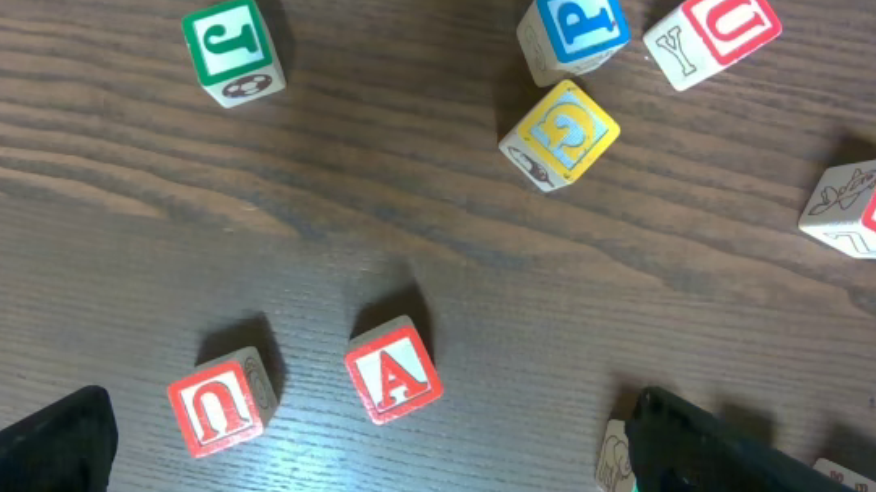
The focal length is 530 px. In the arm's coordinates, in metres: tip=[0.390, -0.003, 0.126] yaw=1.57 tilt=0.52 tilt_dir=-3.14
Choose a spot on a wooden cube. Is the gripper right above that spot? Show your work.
Wooden cube: at (224, 398)
Going straight down, the gripper lands at: (363, 335)
Error right in the picture ≈ -0.053 m
Error up in the picture ≈ -0.023 m
Picture right, in the arm's axes = (cos(yaw), sin(yaw)) = (cos(1.57), sin(1.57)) = (0.001, 1.000)
Picture up, in the arm's axes = (-sin(yaw), cos(yaw)) = (-1.000, 0.001)
Move = error right × picture right + error up × picture up = -0.053 × (0.001, 1.000) + (-0.023) × (-1.000, 0.001) = (0.023, -0.053) m
New position = tip + move = (0.390, -0.003) + (0.023, -0.053) = (0.413, -0.056) m
Length of the move = √(0.023² + (-0.053)²) = 0.058 m
Lined up (within 0.02 m)? 0.058 ≥ 0.02, so no
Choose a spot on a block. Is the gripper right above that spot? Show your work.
Block: at (724, 21)
Going straight down, the gripper lands at: (363, 335)
Error right in the picture ≈ 0.137 m
Error up in the picture ≈ 0.123 m
Picture right, in the arm's axes = (cos(yaw), sin(yaw)) = (cos(1.57), sin(1.57)) = (0.001, 1.000)
Picture up, in the arm's axes = (-sin(yaw), cos(yaw)) = (-1.000, 0.001)
Move = error right × picture right + error up × picture up = 0.137 × (0.001, 1.000) + 0.123 × (-1.000, 0.001) = (-0.123, 0.137) m
New position = tip + move = (0.390, -0.003) + (-0.123, 0.137) = (0.267, 0.134) m
Length of the move = √((-0.123)² + 0.137²) = 0.184 m
Lined up (within 0.02 m)? 0.184 ≥ 0.02, so no
